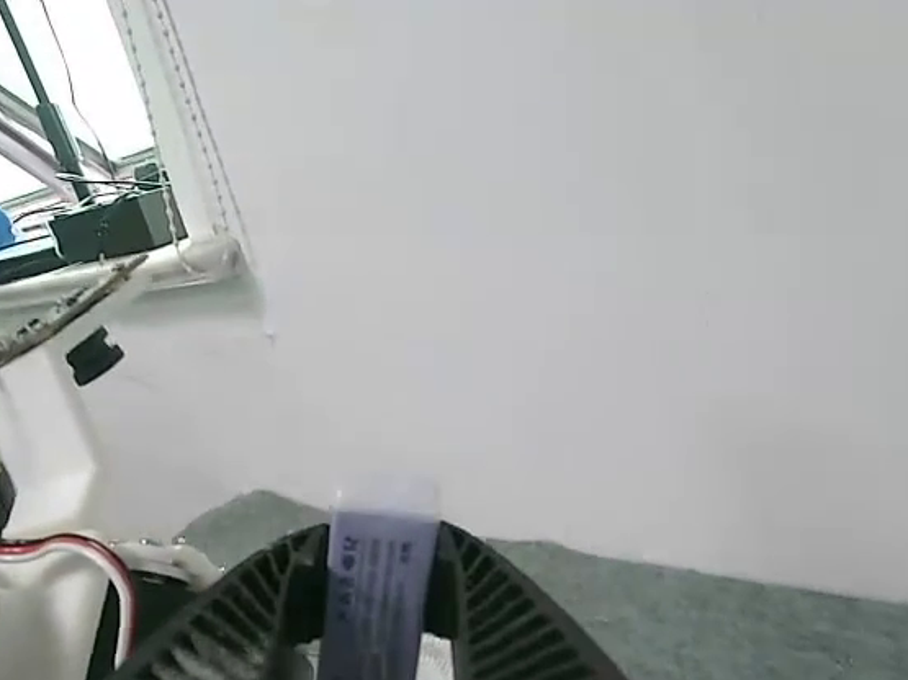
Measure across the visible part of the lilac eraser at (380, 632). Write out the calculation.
True span ~ 1.6 cm
Edge pixels: (324, 627), (422, 636)
Span in the image = sqrt((422 - 324)**2 + (636 - 627)**2) = 98 px
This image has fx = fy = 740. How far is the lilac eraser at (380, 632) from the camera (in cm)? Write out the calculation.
Distance from the camera = focal length * true span / span in the image = 740 * 1.6 / 98 = 12.1 cm
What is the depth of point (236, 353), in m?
0.751
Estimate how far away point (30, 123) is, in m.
1.246
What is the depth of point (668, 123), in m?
0.447
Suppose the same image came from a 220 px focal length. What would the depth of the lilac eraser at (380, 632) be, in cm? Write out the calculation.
Distance from the camera = focal length * true span / span in the image = 220 * 1.6 / 98 = 3.6 cm
